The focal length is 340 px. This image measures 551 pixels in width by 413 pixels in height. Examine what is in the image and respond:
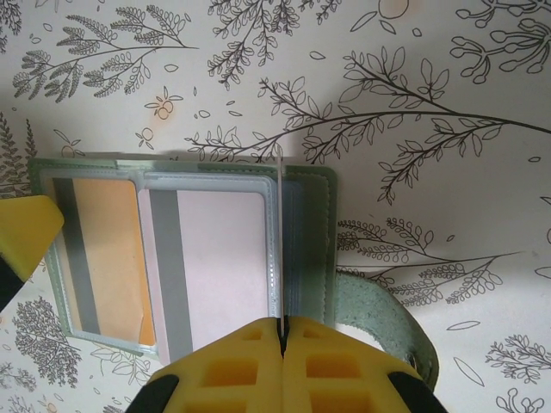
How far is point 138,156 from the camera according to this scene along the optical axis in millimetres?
153

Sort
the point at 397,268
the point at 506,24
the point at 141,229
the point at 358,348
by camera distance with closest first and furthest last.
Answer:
1. the point at 358,348
2. the point at 506,24
3. the point at 397,268
4. the point at 141,229

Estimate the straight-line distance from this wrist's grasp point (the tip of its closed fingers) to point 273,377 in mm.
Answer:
31

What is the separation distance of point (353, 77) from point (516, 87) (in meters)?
0.049

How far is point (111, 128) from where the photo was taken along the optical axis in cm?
15.5

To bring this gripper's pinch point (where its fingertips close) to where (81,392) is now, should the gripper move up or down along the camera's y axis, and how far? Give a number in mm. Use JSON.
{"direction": "down", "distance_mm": 83}

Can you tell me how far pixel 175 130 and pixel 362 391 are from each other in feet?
0.400

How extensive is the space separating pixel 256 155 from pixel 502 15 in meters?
0.089

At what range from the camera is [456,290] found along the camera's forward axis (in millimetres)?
118

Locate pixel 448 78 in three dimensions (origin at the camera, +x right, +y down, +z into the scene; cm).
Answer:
(5.3, -4.0, 10.5)

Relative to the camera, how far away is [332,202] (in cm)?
12.6

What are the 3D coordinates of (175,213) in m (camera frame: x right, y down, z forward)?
(-0.043, 0.003, 0.142)

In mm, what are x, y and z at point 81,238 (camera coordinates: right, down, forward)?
(-99, 16, 169)

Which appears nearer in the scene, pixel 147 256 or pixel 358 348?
pixel 358 348

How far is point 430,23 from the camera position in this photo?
4.06 inches

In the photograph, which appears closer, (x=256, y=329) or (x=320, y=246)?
(x=256, y=329)

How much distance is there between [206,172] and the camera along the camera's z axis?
13.7cm

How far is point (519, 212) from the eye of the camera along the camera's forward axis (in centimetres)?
10.6

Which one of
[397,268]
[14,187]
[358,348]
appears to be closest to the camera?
[358,348]

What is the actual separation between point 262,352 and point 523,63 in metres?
0.108

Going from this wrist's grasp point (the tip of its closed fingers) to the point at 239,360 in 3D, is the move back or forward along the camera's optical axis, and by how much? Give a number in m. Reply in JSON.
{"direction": "back", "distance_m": 0.022}

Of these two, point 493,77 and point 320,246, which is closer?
point 493,77

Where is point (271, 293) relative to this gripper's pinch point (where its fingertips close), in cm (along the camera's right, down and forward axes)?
(-0.4, 0.0, 4.3)

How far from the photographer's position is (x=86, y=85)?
15.5 centimetres

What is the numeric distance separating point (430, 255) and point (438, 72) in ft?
0.200

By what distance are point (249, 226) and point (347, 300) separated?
48 millimetres

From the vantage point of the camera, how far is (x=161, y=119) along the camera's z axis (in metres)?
0.145
